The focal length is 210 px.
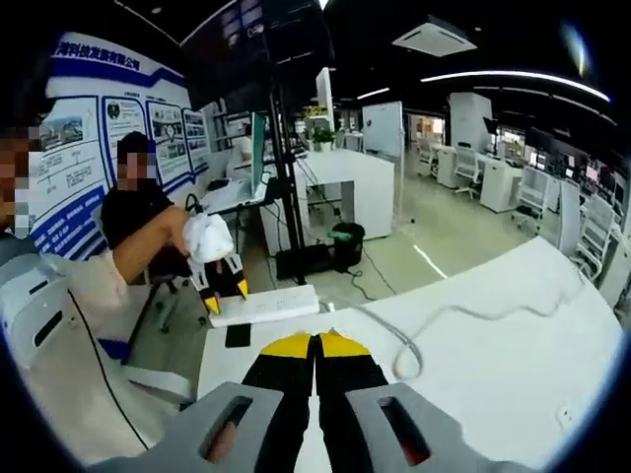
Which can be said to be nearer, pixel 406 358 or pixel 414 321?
pixel 406 358

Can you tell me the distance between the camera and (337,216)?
240.0 centimetres

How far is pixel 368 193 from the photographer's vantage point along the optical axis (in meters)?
1.74

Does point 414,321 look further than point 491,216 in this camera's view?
No

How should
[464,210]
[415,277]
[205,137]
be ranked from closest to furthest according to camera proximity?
[415,277], [464,210], [205,137]

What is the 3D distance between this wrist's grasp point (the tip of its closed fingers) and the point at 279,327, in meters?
0.26

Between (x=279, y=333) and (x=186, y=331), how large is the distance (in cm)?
128.6

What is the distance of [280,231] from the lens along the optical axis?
6.044 ft

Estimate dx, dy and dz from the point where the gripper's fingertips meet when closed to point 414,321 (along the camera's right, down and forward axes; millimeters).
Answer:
(169, 95, 198)

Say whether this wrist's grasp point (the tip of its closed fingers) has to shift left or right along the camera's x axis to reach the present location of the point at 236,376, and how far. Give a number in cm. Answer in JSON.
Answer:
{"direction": "left", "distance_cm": 13.7}

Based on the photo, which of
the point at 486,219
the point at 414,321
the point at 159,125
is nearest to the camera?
the point at 414,321

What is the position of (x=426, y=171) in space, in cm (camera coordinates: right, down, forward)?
(242.6, -146.9, 389.6)

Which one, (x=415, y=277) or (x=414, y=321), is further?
(x=415, y=277)

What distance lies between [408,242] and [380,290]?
0.73m

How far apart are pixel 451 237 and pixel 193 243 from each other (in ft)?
7.43

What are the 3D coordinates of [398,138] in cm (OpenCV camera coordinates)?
(81.4, -98.2, 173.3)

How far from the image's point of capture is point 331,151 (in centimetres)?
268.1

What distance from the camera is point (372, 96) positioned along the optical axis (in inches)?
157.16

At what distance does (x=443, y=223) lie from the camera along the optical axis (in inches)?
84.88

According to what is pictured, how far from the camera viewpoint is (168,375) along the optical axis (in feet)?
1.03

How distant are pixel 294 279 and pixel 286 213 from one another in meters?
0.92

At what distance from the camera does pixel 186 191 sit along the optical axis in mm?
2495

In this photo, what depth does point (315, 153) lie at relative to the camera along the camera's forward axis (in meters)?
2.58

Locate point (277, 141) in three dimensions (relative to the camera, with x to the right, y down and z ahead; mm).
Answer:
(-130, -341, 658)

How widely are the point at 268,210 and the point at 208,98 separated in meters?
1.18

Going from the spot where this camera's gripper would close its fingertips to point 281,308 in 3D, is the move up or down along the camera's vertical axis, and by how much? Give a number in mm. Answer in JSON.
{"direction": "down", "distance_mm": 77}

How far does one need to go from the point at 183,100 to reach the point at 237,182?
2938mm
